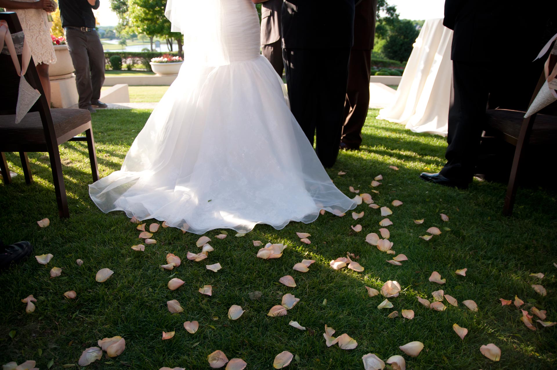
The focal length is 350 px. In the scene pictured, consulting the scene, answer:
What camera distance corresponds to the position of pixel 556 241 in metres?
2.19

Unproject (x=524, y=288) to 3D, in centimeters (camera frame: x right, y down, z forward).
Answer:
(125, 52, 179)

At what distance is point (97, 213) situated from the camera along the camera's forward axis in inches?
96.9

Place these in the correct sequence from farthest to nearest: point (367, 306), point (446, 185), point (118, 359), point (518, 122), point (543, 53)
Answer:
point (446, 185)
point (518, 122)
point (543, 53)
point (367, 306)
point (118, 359)

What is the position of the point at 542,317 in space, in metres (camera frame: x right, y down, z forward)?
(1.20, 0.60, 1.60)

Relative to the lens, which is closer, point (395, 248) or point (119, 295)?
point (119, 295)

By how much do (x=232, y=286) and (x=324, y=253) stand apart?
58 centimetres

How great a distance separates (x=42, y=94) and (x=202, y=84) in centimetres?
111

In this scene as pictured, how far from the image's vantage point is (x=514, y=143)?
8.01 ft

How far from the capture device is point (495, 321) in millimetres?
1599

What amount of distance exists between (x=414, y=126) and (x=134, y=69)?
22760mm

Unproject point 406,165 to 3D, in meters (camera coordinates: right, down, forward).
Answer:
(1.29, -0.20, 3.56)

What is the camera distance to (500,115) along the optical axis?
2658 millimetres

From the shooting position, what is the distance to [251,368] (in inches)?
53.7

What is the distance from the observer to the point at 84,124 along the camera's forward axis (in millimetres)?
2727

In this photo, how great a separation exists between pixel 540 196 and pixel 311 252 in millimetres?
2035

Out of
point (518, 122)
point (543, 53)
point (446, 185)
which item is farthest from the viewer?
point (446, 185)

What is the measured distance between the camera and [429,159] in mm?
3740

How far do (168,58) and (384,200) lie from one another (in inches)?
666

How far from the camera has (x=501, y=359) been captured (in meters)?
1.42

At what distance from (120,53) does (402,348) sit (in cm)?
2641

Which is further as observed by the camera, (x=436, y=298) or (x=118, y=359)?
(x=436, y=298)

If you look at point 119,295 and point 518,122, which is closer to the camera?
point 119,295
